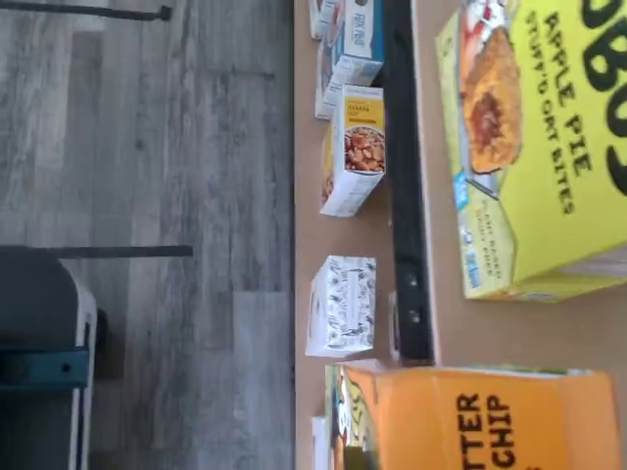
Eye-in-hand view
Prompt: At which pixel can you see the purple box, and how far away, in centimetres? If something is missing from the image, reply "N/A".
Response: N/A

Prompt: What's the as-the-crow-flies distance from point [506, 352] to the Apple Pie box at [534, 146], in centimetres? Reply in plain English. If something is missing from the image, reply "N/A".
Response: Going straight from point [506, 352] to the Apple Pie box at [534, 146] covers 11.5 cm.

